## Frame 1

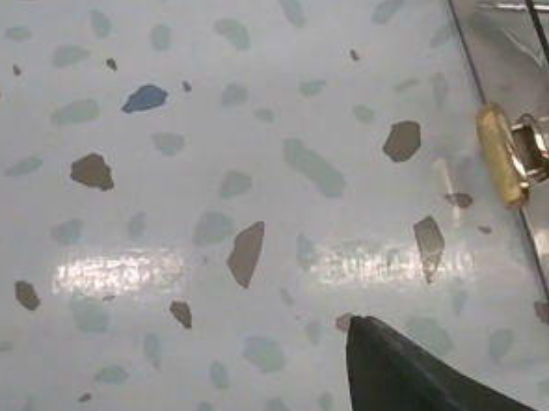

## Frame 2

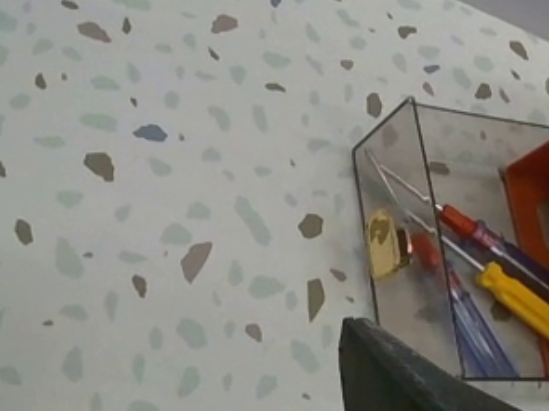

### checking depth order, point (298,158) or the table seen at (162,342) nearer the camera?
table seen at (162,342)

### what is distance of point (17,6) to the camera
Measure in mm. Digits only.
410

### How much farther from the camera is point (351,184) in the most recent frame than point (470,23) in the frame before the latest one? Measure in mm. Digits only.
164

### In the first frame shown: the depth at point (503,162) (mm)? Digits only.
266

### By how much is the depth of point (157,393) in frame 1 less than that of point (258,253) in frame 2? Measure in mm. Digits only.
126

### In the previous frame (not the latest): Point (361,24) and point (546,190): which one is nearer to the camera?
point (546,190)

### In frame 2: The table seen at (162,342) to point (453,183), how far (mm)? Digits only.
241

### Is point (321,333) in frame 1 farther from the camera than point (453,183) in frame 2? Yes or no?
No

